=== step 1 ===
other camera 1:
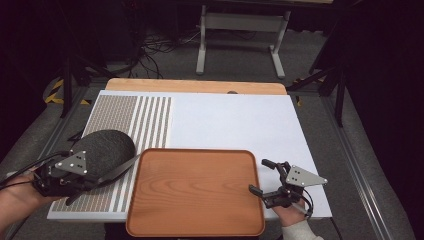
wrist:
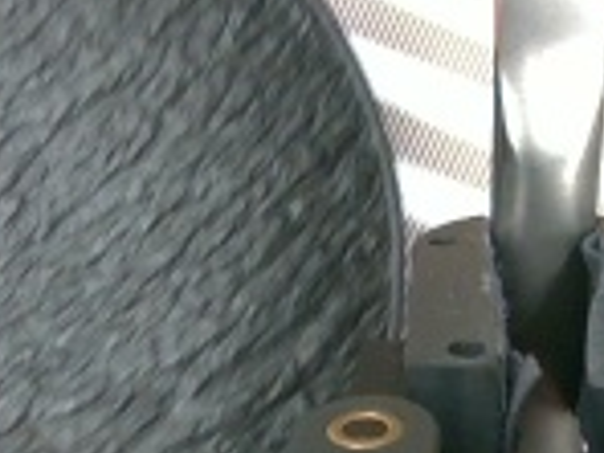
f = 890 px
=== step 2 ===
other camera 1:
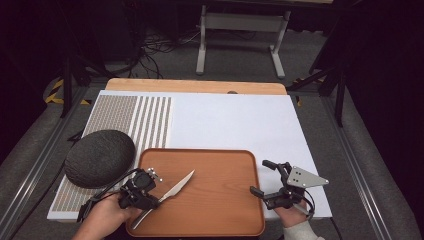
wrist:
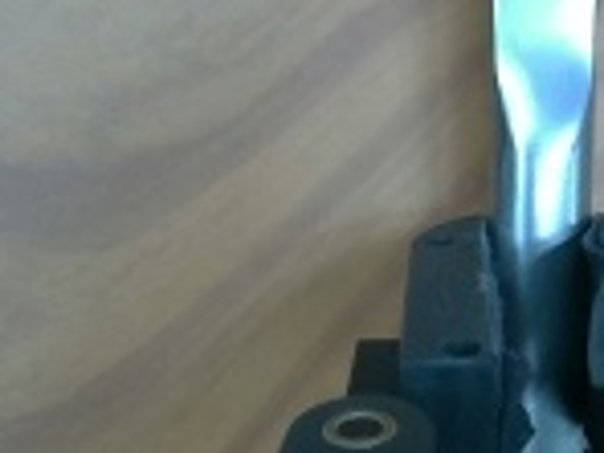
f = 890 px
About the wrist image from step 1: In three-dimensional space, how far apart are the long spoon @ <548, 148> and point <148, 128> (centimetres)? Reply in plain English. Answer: From the long spoon @ <548, 148> to point <148, 128> it is 12.8 centimeters.
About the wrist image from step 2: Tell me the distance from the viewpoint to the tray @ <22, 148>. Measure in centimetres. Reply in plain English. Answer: The depth of the tray @ <22, 148> is 10.7 centimeters.
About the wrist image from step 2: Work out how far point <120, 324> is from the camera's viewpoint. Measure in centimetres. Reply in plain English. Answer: Point <120, 324> lies at roughly 10.7 centimeters from the camera.
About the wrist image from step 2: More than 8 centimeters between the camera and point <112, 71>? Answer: Yes
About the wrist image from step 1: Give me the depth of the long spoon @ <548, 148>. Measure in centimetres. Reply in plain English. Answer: The camera depth at the long spoon @ <548, 148> is 10.1 centimeters.
